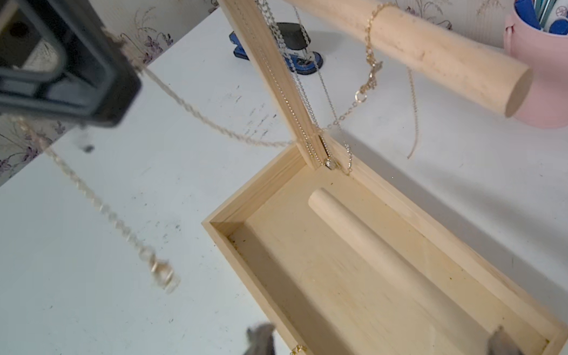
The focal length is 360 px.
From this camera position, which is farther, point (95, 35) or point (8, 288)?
point (8, 288)

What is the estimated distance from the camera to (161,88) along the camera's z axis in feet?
2.028

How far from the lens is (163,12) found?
0.741 meters

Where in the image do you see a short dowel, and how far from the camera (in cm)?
(358,232), 20.3 cm

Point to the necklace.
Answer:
[202, 113]

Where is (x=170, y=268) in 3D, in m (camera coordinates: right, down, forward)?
(-0.110, 0.086, 0.430)

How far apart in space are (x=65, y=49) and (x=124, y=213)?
0.417 m

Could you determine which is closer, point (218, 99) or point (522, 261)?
point (522, 261)

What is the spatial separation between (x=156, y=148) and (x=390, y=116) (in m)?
0.319

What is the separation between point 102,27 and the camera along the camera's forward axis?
0.114m

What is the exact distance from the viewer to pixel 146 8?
721 mm

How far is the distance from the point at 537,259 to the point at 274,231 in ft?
0.842

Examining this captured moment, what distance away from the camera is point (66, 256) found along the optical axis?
496 millimetres

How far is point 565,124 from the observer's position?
12.92 inches

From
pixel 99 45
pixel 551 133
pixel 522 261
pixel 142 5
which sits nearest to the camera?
pixel 99 45

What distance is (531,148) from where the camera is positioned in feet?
1.097

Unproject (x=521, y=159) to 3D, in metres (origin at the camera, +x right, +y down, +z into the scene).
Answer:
(0.246, -0.016, 0.333)

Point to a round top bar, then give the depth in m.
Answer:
[358,17], 0.147 m

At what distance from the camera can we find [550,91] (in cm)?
30.2

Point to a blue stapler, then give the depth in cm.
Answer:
(295, 47), 49.8 cm
